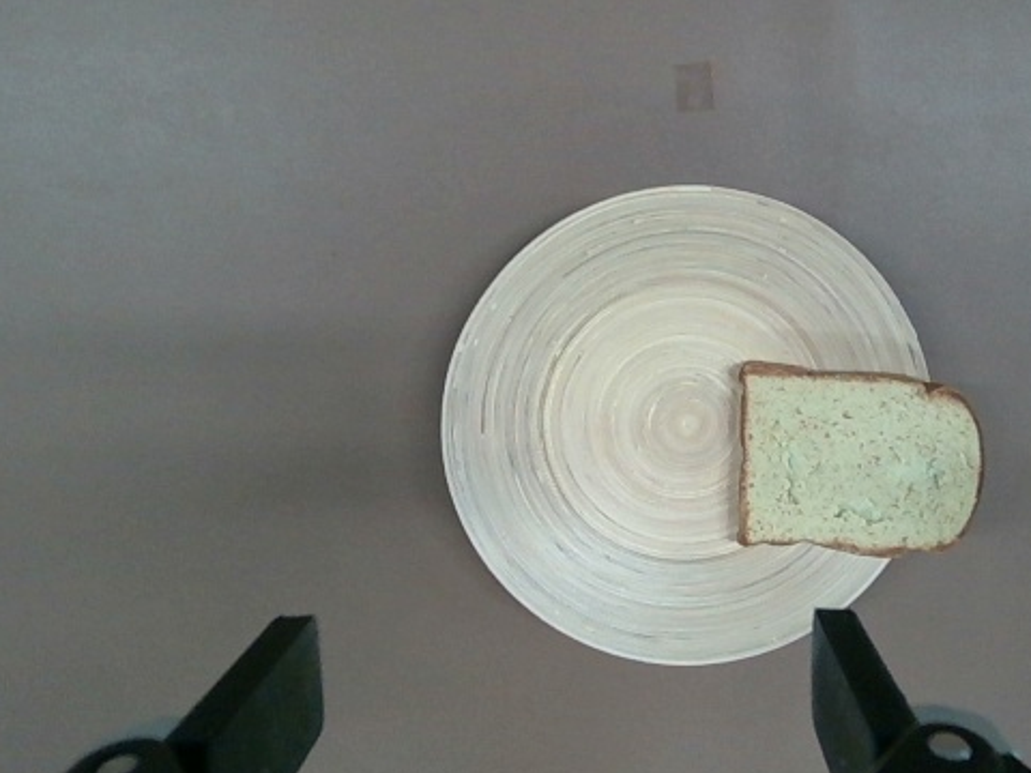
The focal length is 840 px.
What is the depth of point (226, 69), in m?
0.52
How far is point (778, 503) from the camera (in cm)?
51.2
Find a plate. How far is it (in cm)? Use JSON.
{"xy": [589, 428], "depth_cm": 53.1}
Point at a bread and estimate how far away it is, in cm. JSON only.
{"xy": [862, 464], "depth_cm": 49.7}
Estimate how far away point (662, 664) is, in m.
0.53
